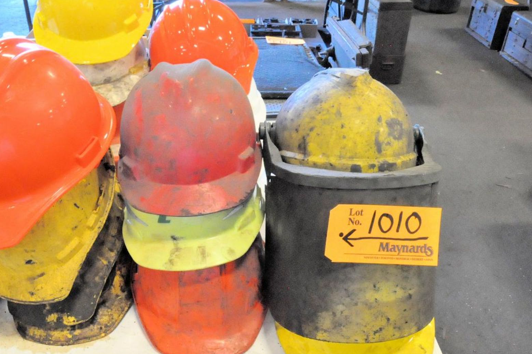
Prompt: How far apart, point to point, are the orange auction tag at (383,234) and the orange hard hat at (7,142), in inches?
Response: 18.6 in

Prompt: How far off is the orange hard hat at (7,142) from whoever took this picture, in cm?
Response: 74.9 cm

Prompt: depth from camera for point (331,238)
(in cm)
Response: 77.4 cm

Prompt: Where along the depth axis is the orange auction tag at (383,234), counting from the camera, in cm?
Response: 76.5 cm

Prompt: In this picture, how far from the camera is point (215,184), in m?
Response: 0.825 m

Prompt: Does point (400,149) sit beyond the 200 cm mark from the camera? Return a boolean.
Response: False

